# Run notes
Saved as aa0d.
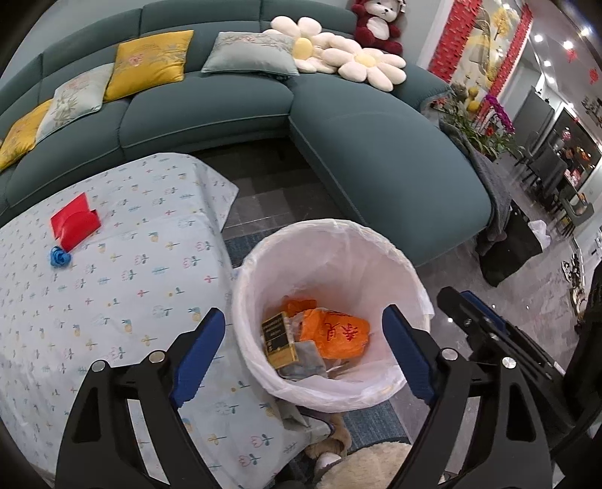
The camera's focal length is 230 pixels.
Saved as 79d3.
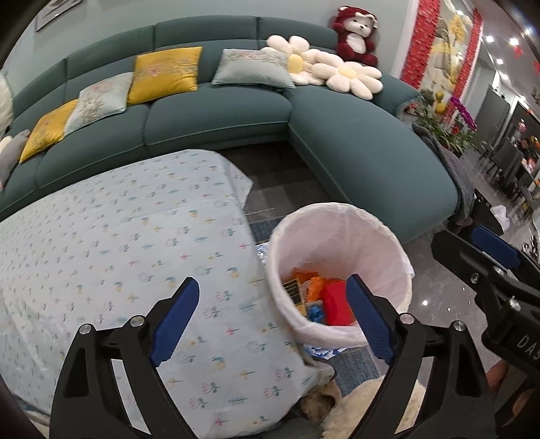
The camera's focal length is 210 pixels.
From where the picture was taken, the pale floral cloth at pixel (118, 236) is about 30.8 cm away.
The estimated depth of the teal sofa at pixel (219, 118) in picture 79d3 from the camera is 80.8 cm.
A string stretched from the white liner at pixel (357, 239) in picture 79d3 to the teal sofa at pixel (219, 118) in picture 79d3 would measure 74.5 cm.
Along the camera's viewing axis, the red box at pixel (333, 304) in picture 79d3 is 37.1 cm out.
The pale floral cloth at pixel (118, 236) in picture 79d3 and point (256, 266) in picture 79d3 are 26.3 cm apart.
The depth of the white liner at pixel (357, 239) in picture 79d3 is 40.2 cm.
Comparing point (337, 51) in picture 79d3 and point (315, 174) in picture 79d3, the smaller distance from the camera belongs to point (315, 174) in picture 79d3.
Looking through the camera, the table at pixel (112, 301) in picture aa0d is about 22.1 cm away.
